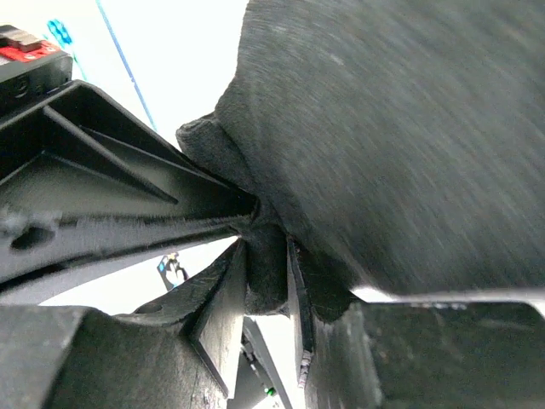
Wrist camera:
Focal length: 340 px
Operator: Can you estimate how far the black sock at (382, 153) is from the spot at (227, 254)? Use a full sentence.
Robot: The segment joining the spot at (227, 254) and the black sock at (382, 153) has a length of 67 mm.
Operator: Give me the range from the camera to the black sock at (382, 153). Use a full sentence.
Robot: Relative to the camera, the black sock at (382, 153) sits at a depth of 82 mm.
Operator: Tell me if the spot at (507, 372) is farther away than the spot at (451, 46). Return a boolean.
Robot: False
